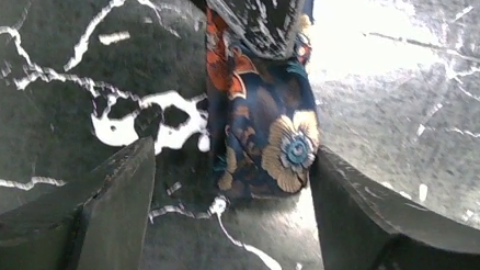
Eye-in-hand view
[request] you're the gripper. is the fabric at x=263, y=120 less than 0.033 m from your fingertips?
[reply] yes
